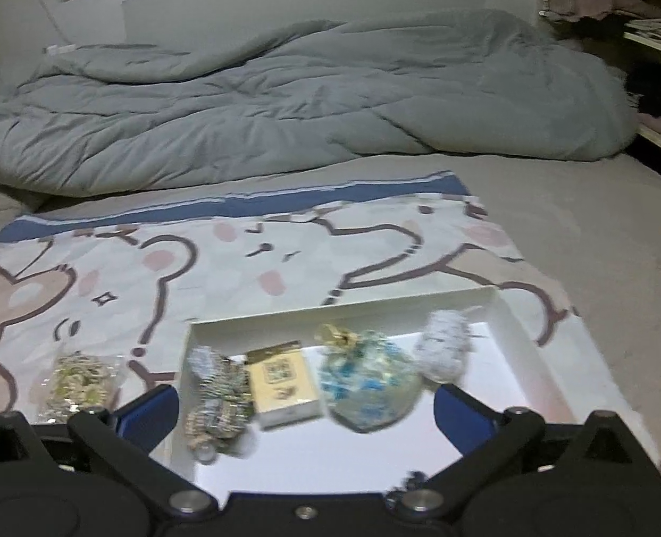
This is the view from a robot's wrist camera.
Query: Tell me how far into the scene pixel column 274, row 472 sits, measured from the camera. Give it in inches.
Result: I'd estimate 11.3 inches.
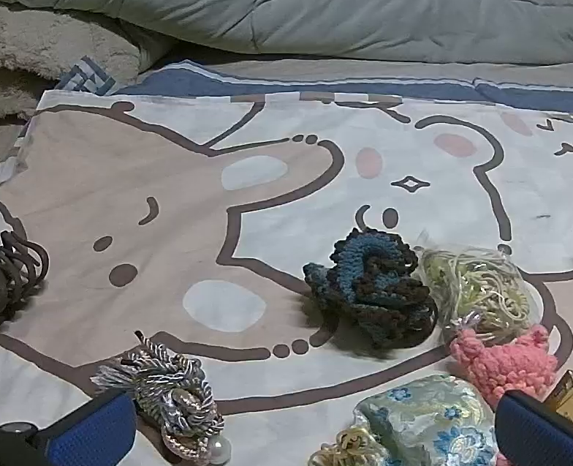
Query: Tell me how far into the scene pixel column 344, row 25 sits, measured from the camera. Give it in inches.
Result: I'd estimate 29.7 inches.
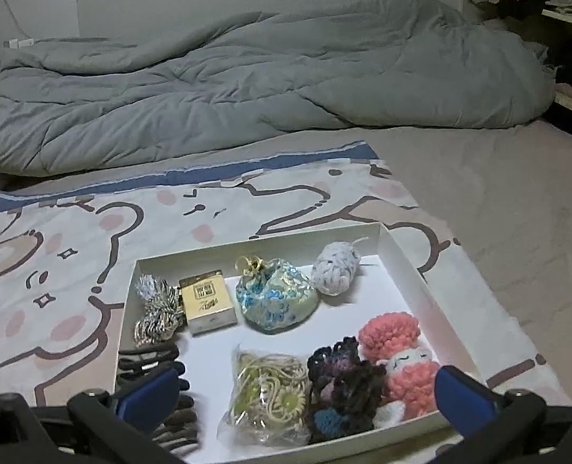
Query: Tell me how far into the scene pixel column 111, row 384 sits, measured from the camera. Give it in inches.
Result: I'd estimate 14.4 inches.
